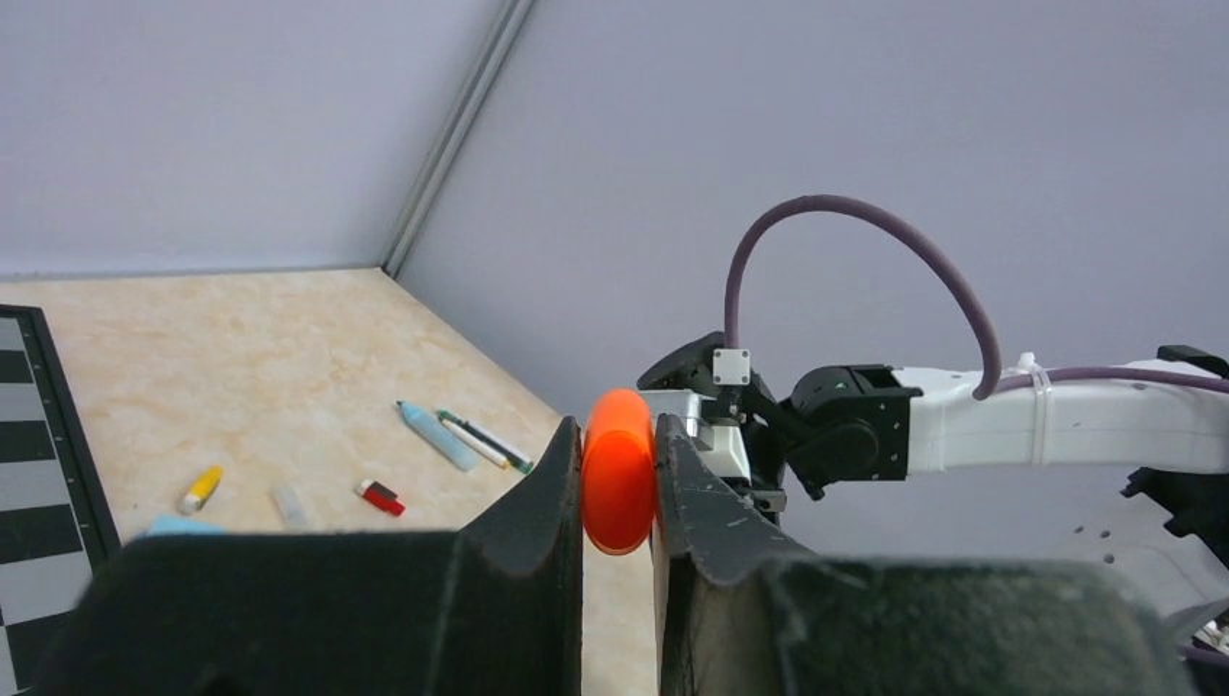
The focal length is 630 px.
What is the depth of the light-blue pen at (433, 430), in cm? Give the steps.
True size ≈ 10.2 cm
Endpoints: (400, 401), (475, 468)
Apparent size = √((475 - 400)² + (468 - 401)²) = 101 px
Distance = focal length · true size / apparent size = 630 · 10.2 / 101 = 63.6 cm
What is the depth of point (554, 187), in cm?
84.2
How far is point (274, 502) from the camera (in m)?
0.456
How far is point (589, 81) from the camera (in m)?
0.805
